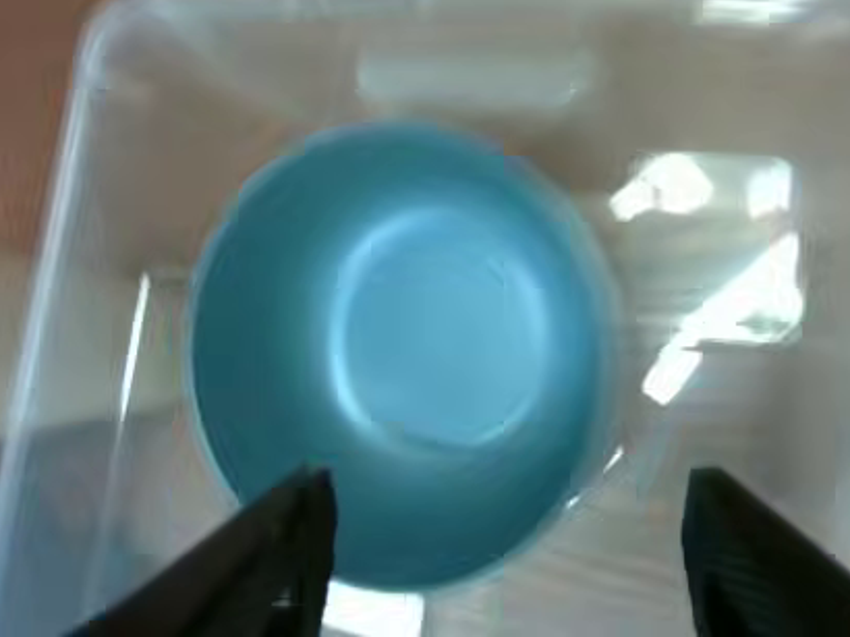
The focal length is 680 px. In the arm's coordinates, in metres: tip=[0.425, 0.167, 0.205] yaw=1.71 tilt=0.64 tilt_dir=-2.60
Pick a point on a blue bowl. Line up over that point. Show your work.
Blue bowl: pixel (401, 347)
Going straight down, the gripper lands at: (633, 411)
Error right in the image ≈ -0.096 m
Error up in the image ≈ 0.028 m
Image right, in the arm's axes = (cos(yaw), sin(yaw)) = (cos(1.71), sin(1.71)) = (-0.139, 0.990)
Image up, in the arm's axes = (-sin(yaw), cos(yaw)) = (-0.990, -0.139)
Move = error right × image right + error up × image up = -0.096 × (-0.139, 0.990) + 0.028 × (-0.990, -0.139) = (-0.014, -0.099) m
Target = tip + move = (0.425, 0.167) + (-0.014, -0.099) = (0.411, 0.068) m
Distance to move = √((-0.014)² + (-0.099)²) = 0.100 m
Lined up before moving (within 0.02 m)? 0.100 ≥ 0.02, so no
